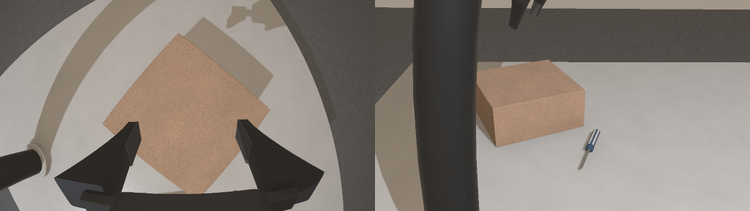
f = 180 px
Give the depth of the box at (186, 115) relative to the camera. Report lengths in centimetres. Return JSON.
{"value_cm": 26}
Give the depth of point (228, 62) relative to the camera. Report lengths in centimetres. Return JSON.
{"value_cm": 36}
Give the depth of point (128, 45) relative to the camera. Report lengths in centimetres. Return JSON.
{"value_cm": 35}
